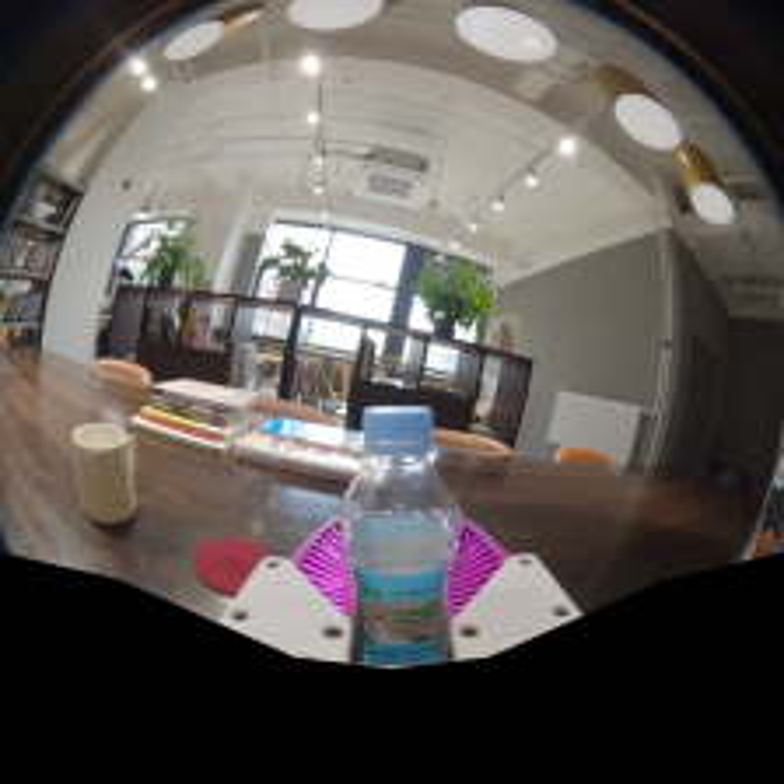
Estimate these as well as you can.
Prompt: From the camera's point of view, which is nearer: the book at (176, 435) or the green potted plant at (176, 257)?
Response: book

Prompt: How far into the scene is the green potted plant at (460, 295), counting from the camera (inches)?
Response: 72

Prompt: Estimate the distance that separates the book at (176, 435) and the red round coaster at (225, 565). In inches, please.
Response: 14

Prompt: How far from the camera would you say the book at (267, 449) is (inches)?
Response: 20

